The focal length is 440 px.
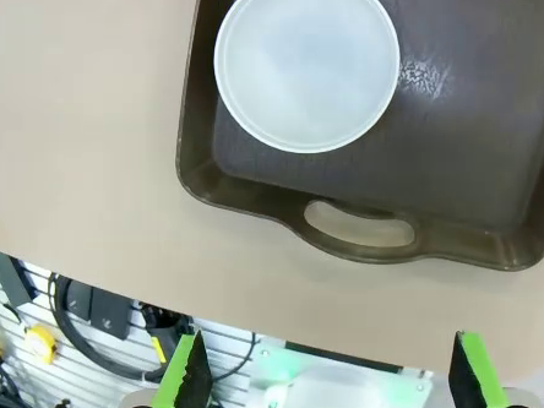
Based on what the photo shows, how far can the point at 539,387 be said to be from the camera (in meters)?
1.33

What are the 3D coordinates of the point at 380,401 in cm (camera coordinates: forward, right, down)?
(52.7, 13.7, 25.7)

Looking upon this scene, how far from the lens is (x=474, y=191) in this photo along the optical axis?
30.7cm

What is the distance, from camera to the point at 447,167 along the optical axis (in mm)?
306

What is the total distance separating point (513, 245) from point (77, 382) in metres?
0.72

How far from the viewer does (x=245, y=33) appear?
0.26 meters

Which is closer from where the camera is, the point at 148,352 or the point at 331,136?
the point at 331,136

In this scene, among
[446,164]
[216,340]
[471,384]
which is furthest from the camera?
[216,340]

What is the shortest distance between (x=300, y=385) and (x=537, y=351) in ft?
1.00

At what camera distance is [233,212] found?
0.36 meters

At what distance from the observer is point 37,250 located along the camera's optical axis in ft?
1.41

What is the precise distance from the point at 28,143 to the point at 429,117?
362 mm

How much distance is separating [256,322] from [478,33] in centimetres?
30.0

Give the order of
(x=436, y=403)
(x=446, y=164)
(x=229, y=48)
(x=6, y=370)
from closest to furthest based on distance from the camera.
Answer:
1. (x=229, y=48)
2. (x=446, y=164)
3. (x=6, y=370)
4. (x=436, y=403)

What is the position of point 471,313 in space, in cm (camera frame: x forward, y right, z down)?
(34.0, 16.6, 9.2)

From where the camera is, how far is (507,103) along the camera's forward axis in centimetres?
28.0

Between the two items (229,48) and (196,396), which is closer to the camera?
(196,396)

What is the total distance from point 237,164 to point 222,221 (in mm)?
51

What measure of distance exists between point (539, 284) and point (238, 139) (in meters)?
0.27

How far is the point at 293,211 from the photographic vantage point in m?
0.33

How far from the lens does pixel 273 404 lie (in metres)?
0.56

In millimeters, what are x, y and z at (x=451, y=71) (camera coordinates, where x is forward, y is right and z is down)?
(284, 123, -94)

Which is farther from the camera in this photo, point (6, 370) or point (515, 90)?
point (6, 370)
